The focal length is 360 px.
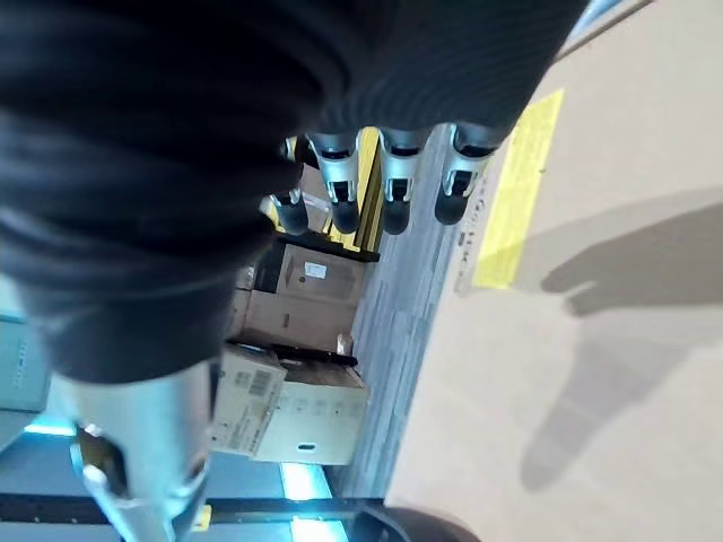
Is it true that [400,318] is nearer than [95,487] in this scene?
No

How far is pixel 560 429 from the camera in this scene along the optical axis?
213 mm

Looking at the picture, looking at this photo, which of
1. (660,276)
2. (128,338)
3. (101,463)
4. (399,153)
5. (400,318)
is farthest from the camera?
(400,318)

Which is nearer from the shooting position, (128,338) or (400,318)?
(128,338)

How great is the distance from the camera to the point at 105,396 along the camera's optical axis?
0.093 meters

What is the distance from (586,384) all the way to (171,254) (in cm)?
22.9

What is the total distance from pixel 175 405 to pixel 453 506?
260mm

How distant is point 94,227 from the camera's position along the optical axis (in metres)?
0.056

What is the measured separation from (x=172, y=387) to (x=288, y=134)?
0.075 meters

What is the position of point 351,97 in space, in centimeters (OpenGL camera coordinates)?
(0.2, 4.6, -8.4)

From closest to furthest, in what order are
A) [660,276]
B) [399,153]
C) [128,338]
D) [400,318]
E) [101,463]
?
[128,338] < [101,463] < [399,153] < [660,276] < [400,318]

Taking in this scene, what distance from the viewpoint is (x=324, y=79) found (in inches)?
2.68

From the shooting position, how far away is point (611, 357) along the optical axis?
0.195 m

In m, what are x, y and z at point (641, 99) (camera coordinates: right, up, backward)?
(0.185, 0.118, -0.219)

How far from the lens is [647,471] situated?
0.546 feet

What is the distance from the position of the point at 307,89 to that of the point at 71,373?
0.085 metres

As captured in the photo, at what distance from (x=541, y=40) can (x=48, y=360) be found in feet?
0.448

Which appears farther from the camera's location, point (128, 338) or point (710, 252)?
point (710, 252)

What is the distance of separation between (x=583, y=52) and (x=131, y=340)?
362 mm

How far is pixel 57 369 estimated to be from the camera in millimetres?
87

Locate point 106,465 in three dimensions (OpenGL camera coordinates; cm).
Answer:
(-7.3, -5.4, -10.7)

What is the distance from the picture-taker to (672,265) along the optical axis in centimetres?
17.8

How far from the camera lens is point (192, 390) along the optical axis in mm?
105
